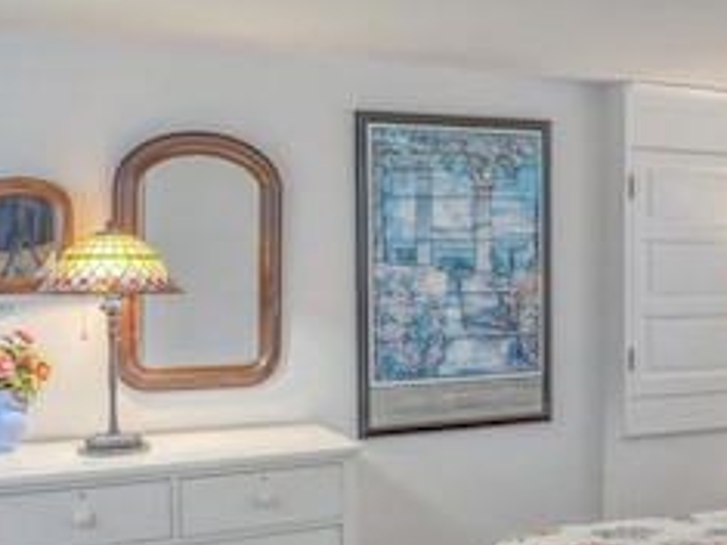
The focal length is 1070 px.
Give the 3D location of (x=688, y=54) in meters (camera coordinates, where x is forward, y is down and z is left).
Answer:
(3.33, -0.70, -1.05)

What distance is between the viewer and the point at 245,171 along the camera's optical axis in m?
3.54

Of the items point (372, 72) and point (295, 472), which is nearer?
point (295, 472)

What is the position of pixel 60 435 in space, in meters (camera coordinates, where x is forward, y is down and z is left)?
(3.39, 0.49, 0.90)

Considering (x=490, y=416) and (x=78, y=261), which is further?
(x=490, y=416)

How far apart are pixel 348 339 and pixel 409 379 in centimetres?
27

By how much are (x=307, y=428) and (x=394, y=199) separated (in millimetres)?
833

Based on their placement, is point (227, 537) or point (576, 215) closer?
point (227, 537)

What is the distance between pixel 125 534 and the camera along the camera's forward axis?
2.95 m

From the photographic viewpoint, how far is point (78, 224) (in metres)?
3.41

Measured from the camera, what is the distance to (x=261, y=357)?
356cm

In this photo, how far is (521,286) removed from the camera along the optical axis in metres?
3.88

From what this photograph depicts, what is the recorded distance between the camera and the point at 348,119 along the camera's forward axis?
12.0 feet

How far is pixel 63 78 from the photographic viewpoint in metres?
3.38

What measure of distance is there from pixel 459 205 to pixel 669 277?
2.86 feet

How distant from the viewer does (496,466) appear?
3.87 meters

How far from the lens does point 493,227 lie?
384 centimetres

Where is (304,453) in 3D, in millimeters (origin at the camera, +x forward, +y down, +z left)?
(3097, 518, 158)

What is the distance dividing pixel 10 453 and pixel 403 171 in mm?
1509

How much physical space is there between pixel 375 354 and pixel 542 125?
3.43ft

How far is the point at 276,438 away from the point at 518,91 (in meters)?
1.53
